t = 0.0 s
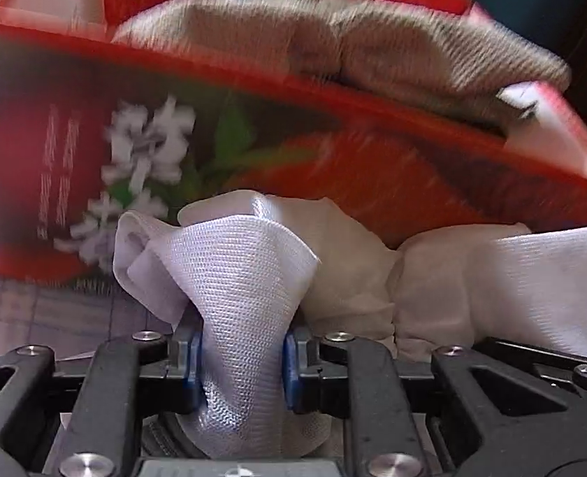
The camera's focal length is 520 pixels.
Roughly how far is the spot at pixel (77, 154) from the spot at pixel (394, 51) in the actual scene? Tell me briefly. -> Close to 17.9 cm.
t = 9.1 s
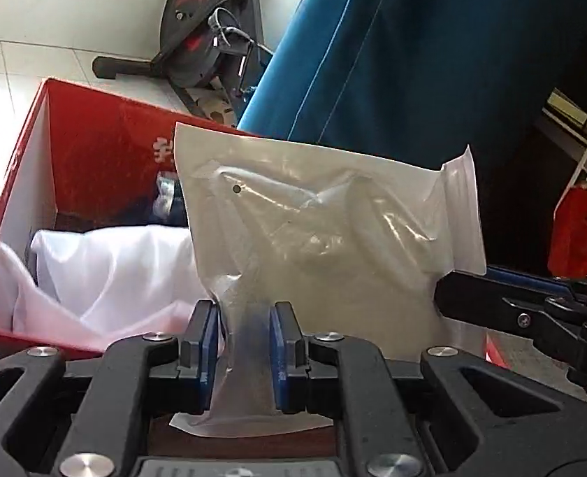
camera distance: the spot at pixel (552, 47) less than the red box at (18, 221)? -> no
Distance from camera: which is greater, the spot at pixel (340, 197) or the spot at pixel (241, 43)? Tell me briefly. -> The spot at pixel (241, 43), it's more distant.
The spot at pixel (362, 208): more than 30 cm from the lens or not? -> no
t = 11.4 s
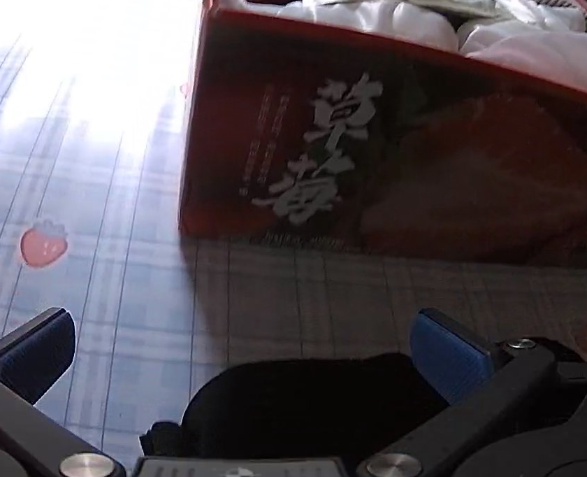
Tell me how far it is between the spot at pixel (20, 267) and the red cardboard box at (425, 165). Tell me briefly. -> About 19.8 cm apart.
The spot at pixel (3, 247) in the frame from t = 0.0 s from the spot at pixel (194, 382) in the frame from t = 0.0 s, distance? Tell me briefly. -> About 13.8 cm.
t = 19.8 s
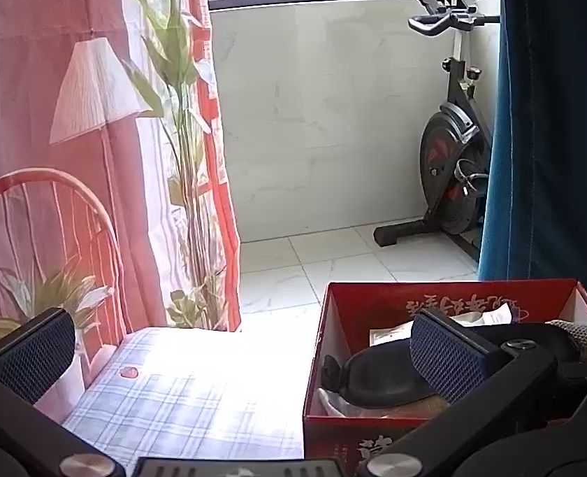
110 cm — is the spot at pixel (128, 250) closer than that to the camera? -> yes
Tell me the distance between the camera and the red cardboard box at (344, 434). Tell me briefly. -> Roughly 40.2 cm from the viewpoint.
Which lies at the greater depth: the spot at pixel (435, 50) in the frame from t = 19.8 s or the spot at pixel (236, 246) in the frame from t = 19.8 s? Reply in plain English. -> The spot at pixel (435, 50) in the frame from t = 19.8 s.
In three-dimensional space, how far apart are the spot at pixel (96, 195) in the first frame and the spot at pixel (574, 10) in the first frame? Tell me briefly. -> Straight line: 52.6 cm.
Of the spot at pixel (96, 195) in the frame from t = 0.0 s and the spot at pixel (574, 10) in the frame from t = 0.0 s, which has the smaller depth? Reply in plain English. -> Going with the spot at pixel (96, 195) in the frame from t = 0.0 s.
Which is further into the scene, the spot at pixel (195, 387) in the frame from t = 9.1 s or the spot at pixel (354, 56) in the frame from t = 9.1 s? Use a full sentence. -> It would be the spot at pixel (354, 56) in the frame from t = 9.1 s.
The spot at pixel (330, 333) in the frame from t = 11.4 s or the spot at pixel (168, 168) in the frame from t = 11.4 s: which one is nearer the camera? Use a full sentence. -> The nearer one is the spot at pixel (330, 333) in the frame from t = 11.4 s.
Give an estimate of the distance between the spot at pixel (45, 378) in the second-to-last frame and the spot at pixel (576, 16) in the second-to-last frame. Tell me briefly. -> Straight line: 34.2 cm.
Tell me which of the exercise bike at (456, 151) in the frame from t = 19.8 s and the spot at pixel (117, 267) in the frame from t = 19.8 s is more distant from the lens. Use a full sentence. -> The exercise bike at (456, 151) in the frame from t = 19.8 s is the more distant one.
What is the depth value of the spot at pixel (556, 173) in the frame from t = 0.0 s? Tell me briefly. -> That's 20.6 cm.
